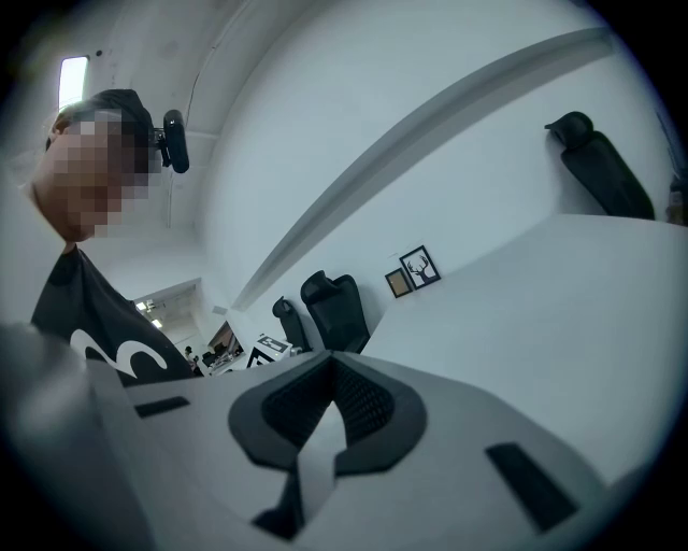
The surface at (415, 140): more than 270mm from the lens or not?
Yep

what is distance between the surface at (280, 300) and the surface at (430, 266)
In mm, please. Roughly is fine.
1201

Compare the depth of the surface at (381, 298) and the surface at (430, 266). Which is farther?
surface at (381, 298)

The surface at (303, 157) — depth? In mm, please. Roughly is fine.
818

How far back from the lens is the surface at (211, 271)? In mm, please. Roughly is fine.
2037

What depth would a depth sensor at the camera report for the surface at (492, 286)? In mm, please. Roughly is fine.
394

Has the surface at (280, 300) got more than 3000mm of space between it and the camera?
Nope

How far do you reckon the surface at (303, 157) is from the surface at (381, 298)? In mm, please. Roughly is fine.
963

